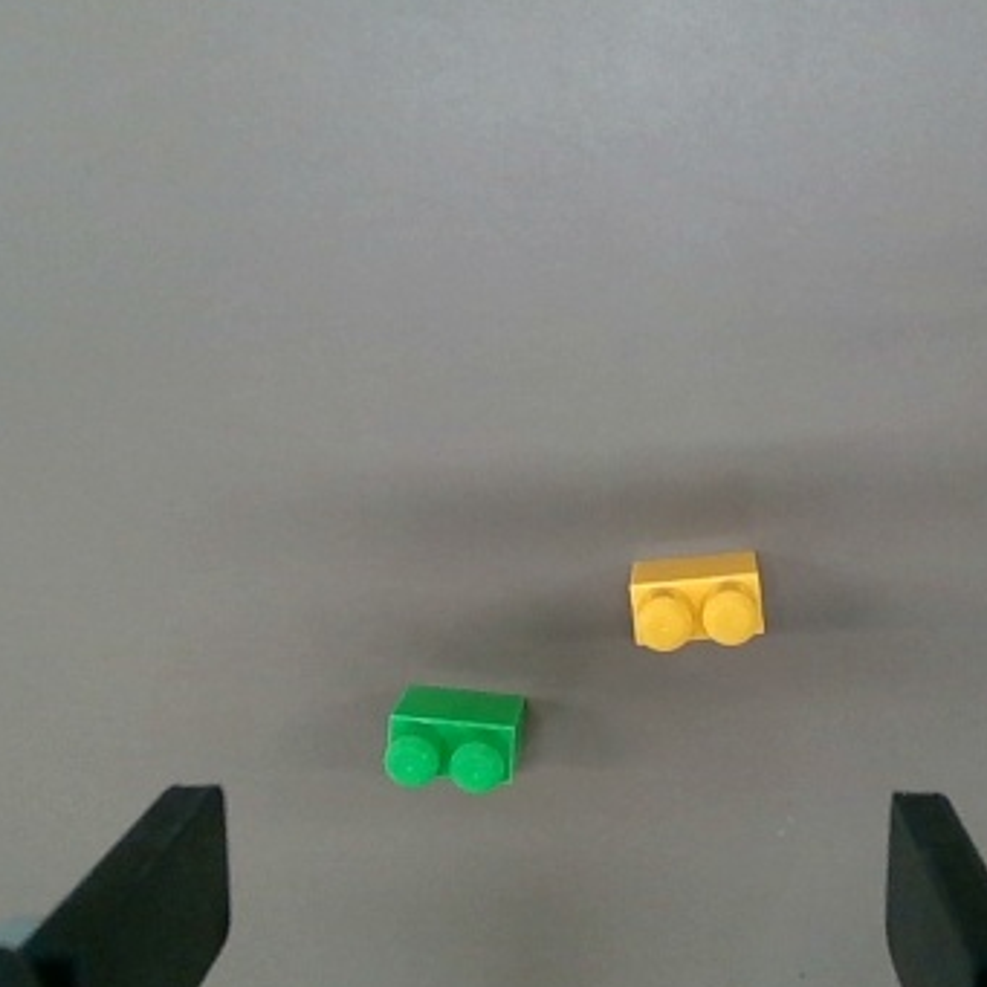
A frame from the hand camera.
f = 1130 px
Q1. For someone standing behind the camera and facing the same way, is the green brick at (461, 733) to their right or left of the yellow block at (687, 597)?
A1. Left

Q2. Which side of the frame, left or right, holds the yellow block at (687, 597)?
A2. Right

